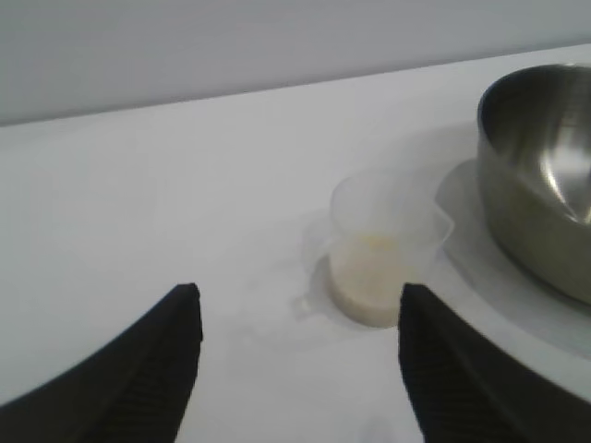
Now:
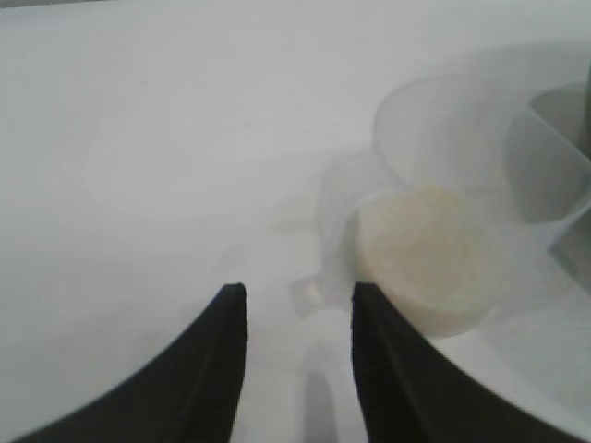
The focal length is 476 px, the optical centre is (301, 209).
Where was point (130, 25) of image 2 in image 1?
[163, 123]
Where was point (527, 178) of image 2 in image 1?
[447, 222]
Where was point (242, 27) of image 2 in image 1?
[245, 120]
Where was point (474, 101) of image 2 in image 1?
[413, 168]
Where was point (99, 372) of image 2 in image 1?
hidden
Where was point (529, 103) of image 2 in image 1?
[453, 168]
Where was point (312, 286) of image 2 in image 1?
[299, 299]
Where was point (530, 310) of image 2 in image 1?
hidden
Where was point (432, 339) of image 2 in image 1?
[377, 328]
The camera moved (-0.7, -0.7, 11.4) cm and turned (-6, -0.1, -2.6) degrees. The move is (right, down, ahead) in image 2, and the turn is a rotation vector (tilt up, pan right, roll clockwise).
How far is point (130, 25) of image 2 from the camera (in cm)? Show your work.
Match in image 1: (163, 123)
Lens distortion: small
With the camera's turn undone = (163, 123) rotated by (6, 0.1, 2.6) degrees = (166, 64)
Shift in y = 64 - 25 = 39 px
Pixels from centre = 64 - 209 = -145 px
Depth = (focal length · move down - pixels from centre · move ahead) / shift = (476 · (-0.7) - (-145) · 11.4) / 39 = (-333.2 - (-1653)) / 39 = 1319.8 / 39 = 33.8 cm
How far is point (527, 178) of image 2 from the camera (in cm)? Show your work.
Match in image 1: (447, 222)
Lens distortion: small
With the camera's turn undone = (447, 222) rotated by (6, 0.1, 2.6) degrees = (449, 179)
Shift in x = 449 - 527 = -78 px
Pixels from centre = 449 - 301 = 148 px
Depth = (focal length · move right - pixels from centre · move ahead) / shift = (476 · (-0.7) - 148 · 11.4) / (-78) = (-333.2 - 1687.2) / (-78) = -2020.4 / (-78) = 25.9 cm
